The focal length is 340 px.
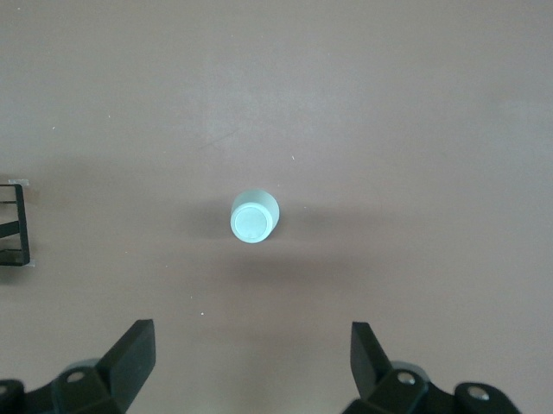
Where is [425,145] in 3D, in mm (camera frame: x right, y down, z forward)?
(226, -97, 513)

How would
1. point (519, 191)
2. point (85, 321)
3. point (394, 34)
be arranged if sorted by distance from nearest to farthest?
point (394, 34)
point (519, 191)
point (85, 321)

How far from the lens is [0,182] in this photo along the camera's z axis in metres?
0.520

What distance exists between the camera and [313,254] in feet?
1.777

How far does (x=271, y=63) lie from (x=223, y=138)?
0.132 m

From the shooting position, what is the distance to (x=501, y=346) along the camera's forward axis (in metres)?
0.569

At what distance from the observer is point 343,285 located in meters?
0.550

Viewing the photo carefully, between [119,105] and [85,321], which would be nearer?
[119,105]

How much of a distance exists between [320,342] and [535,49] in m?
0.563

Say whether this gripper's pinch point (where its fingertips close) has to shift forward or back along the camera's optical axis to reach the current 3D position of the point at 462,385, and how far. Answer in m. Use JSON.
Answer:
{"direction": "back", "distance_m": 0.064}

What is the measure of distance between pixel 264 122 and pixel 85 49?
28.6 centimetres

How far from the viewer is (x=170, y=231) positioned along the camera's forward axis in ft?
1.756

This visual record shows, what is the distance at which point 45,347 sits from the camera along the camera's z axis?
568mm

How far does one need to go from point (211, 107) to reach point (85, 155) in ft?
0.689

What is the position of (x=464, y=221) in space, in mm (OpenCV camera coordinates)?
(298, 21, 533)

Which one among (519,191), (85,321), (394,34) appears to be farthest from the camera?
(85,321)

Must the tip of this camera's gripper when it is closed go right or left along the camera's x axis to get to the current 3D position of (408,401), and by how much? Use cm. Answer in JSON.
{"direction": "right", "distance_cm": 4.8}

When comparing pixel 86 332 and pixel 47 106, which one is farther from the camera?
pixel 86 332

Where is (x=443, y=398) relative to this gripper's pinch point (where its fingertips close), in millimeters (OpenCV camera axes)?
(61, -1, -62)

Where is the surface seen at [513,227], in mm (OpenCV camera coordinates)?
(379, 31, 535)

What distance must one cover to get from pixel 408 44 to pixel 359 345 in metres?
0.491

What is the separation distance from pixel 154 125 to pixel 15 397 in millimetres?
456

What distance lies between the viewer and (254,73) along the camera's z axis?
19.49 inches

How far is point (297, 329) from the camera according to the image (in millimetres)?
563

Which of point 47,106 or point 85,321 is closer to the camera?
point 47,106

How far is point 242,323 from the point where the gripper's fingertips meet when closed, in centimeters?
42.2

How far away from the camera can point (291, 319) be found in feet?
1.838
